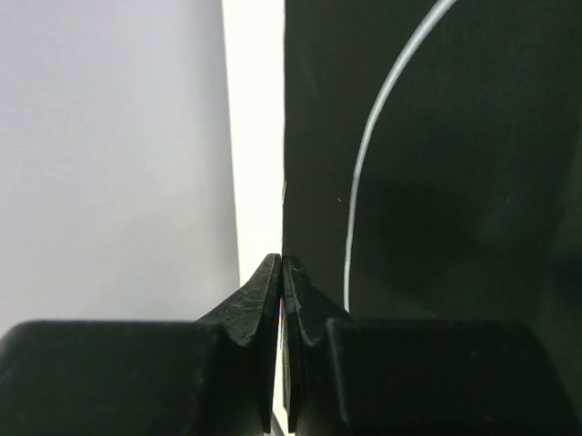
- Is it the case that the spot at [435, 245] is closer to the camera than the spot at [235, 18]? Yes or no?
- Yes.
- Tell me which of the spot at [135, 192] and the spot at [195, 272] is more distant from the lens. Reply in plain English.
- Looking at the spot at [135, 192] and the spot at [195, 272], the one further back is the spot at [195, 272].
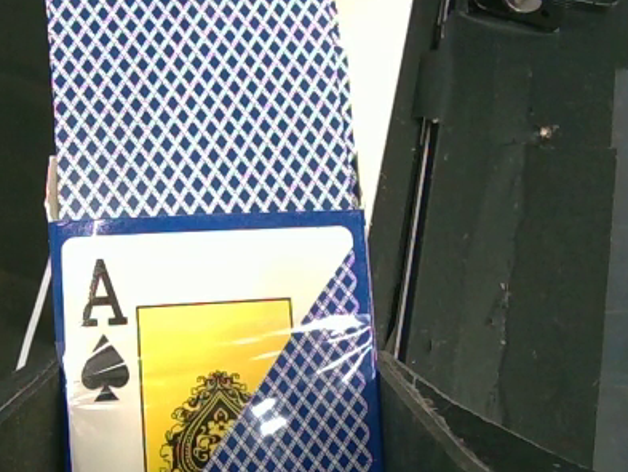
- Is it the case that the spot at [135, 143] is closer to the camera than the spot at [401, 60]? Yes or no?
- Yes.
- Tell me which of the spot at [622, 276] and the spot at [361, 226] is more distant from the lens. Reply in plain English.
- Looking at the spot at [622, 276] and the spot at [361, 226], the one further back is the spot at [622, 276].
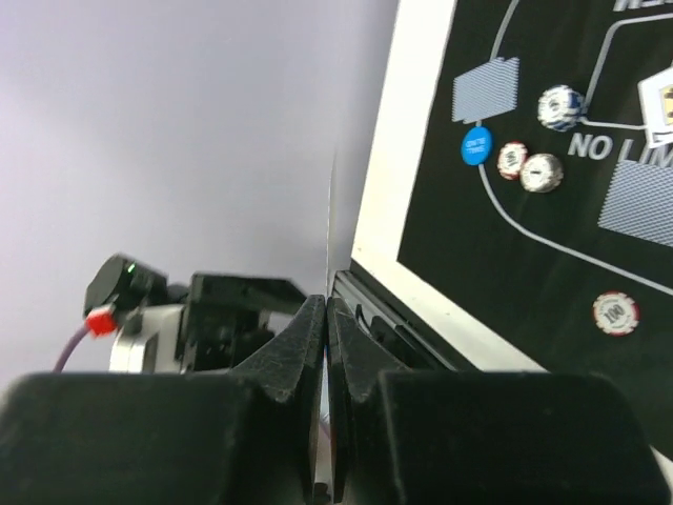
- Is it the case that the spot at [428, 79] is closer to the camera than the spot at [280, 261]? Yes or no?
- Yes.
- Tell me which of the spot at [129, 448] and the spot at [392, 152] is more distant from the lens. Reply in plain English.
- Looking at the spot at [129, 448] and the spot at [392, 152], the one further back is the spot at [392, 152].
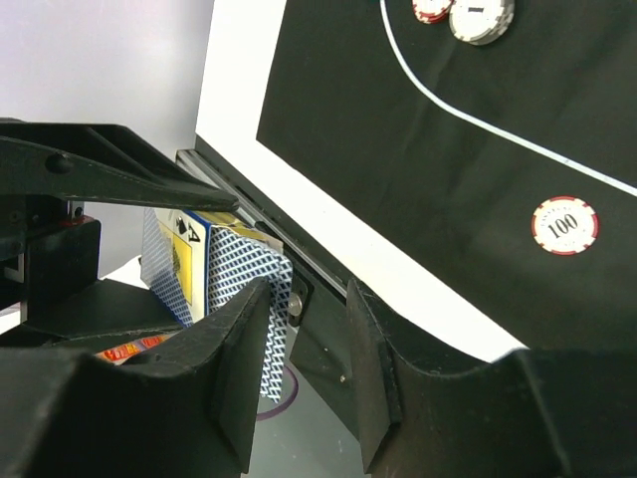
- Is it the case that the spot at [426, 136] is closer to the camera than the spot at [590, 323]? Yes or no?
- No.
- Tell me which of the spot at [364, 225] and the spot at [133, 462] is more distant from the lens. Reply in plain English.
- Looking at the spot at [364, 225] and the spot at [133, 462], the one further back is the spot at [364, 225].
